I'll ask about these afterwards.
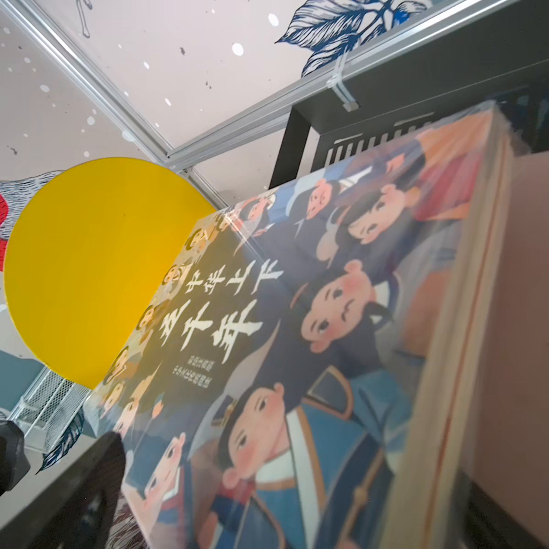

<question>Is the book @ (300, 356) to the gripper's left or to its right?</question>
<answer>right</answer>
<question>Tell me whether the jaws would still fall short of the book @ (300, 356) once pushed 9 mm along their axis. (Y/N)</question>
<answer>Y.</answer>
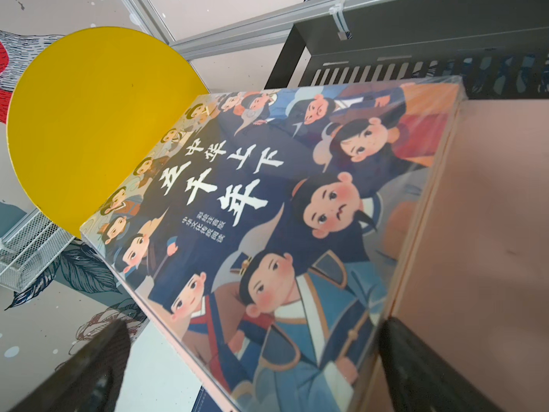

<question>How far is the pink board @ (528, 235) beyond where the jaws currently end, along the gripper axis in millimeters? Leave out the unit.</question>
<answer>24</answer>
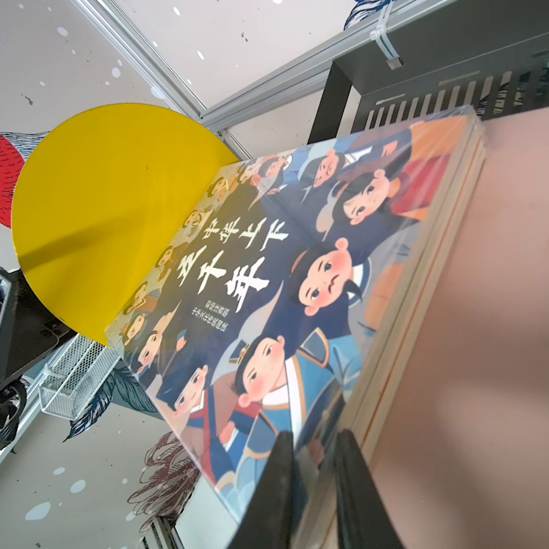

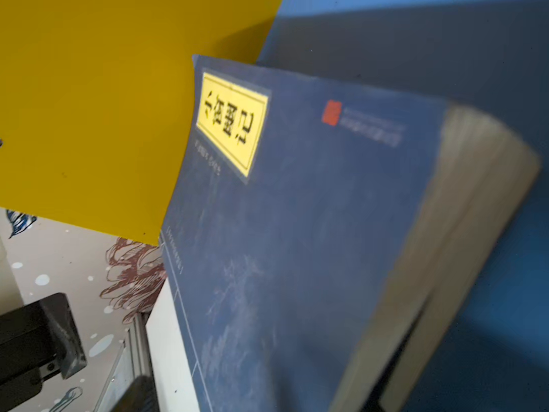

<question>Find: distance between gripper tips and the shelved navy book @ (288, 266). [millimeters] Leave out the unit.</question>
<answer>34</answer>
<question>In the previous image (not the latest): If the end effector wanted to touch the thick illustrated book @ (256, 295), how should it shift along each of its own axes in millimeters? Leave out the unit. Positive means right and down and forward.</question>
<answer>[-27, -7, 71]</answer>
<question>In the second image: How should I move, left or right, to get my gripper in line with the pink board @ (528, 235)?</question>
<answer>right</answer>
